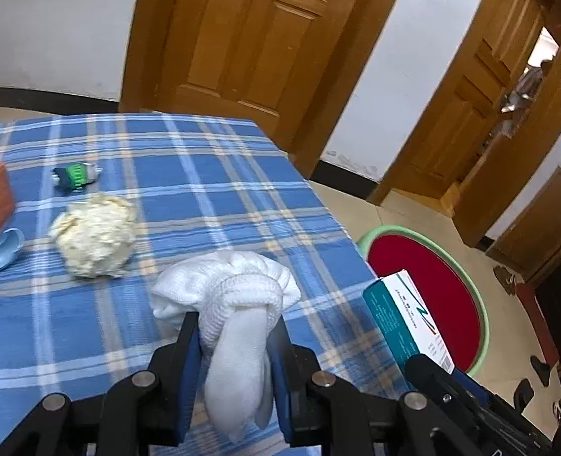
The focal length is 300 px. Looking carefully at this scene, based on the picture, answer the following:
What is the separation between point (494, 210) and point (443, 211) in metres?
0.431

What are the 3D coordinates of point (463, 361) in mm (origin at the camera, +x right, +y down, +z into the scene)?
(252, 170, 324)

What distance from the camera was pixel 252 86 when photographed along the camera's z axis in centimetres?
139.0

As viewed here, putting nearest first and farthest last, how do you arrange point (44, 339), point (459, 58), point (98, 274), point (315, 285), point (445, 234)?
1. point (44, 339)
2. point (98, 274)
3. point (315, 285)
4. point (459, 58)
5. point (445, 234)

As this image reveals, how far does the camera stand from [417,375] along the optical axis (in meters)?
0.152

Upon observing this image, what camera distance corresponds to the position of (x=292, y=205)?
33.5 cm

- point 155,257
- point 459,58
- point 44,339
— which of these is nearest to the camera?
point 44,339

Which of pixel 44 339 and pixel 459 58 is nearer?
pixel 44 339

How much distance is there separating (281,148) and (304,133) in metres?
0.220

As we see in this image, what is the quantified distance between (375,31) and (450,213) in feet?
5.077

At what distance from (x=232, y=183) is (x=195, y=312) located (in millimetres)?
226

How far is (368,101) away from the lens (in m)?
1.225

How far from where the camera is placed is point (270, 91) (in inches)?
55.62

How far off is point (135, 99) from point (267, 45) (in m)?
0.664

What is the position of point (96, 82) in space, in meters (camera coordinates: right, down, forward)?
(-0.818, -0.694, 1.093)

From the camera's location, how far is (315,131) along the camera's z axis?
1.329 m

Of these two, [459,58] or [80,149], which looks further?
[459,58]

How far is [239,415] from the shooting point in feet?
0.266

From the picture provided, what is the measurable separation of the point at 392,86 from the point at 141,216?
1.272 m

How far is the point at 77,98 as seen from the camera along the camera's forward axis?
1126mm

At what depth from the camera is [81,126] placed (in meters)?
0.296

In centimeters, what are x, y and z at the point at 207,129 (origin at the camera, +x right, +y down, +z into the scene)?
(-9.7, -13.5, 39.0)

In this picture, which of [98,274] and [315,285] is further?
[315,285]
